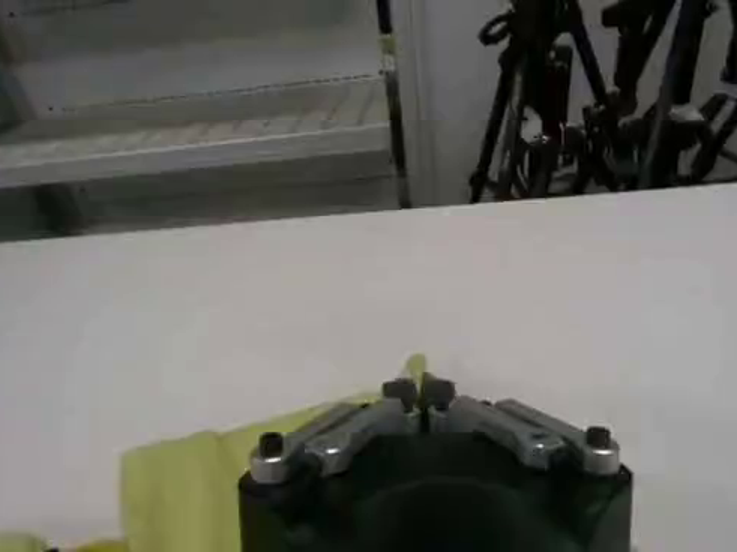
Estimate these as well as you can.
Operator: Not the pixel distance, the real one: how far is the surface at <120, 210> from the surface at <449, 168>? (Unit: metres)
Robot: 0.87
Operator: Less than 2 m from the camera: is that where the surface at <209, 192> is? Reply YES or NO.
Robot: YES.
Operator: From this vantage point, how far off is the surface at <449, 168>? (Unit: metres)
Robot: 1.31
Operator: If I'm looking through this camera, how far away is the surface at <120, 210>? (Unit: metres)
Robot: 1.35
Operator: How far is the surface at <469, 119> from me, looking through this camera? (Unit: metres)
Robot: 1.24
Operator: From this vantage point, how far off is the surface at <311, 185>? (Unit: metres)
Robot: 1.24
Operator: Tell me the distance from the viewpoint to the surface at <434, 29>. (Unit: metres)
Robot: 1.15
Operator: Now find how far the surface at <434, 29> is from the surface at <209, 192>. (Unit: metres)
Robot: 0.67
